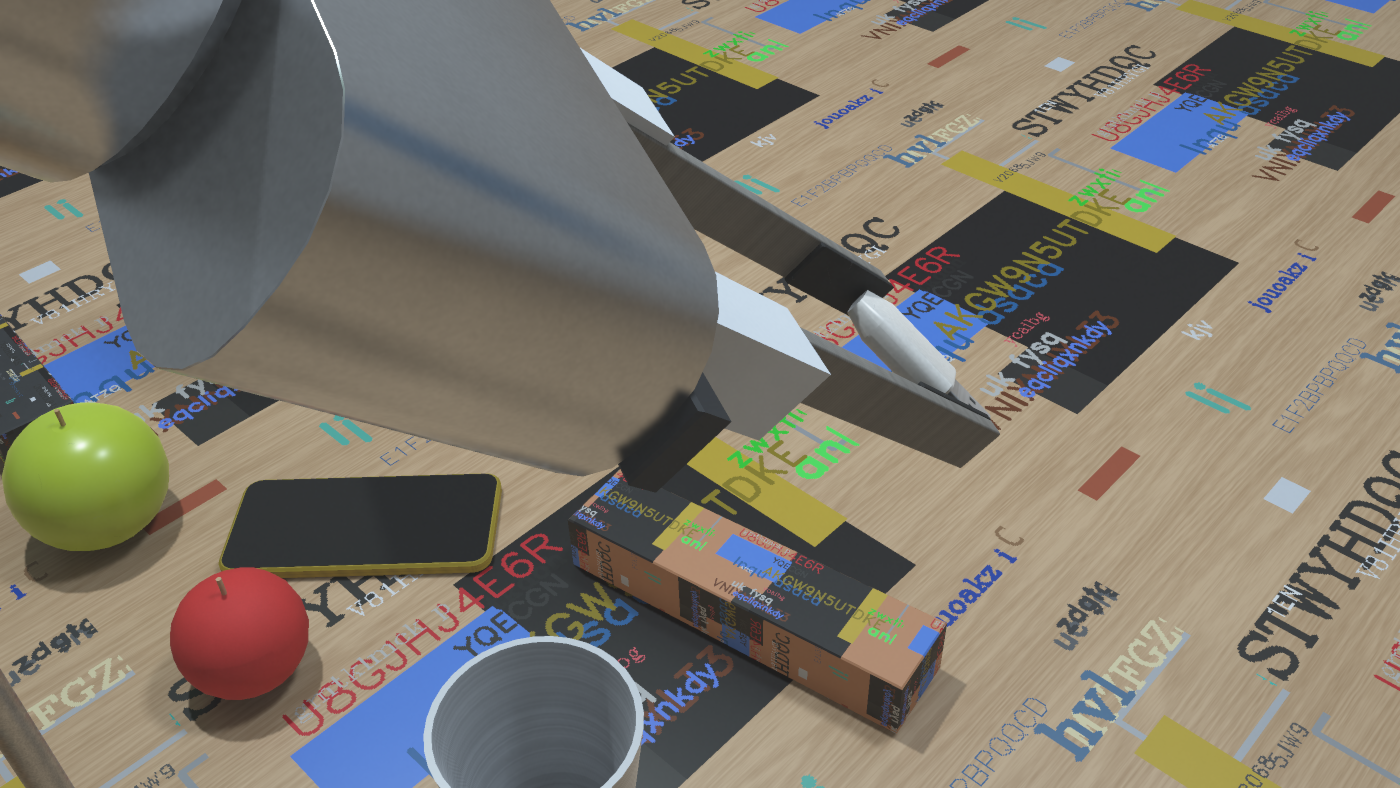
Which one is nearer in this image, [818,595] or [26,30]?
[26,30]

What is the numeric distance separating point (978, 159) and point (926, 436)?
0.79m

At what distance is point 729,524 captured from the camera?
649mm

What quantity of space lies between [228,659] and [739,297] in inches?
18.87

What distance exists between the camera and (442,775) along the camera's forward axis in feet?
1.59

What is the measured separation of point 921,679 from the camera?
59.5 cm

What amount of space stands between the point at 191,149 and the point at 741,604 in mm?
509

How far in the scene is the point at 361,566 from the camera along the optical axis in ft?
2.20

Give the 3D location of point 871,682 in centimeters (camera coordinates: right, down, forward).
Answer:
(7.8, 13.2, 58.1)

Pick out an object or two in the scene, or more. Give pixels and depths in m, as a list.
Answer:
- phone (365, 525): 0.693 m
- box (761, 599): 0.611 m

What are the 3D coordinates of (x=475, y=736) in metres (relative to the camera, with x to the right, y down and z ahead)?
(-0.093, 0.142, 0.526)

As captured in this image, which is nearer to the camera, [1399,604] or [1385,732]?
[1385,732]

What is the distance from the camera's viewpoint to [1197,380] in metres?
0.78

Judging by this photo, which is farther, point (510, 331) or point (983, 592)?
point (983, 592)

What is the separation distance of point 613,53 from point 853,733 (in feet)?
2.40

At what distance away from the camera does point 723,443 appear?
2.452ft

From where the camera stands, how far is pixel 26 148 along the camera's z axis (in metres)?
0.12

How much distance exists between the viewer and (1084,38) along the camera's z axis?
113.9cm
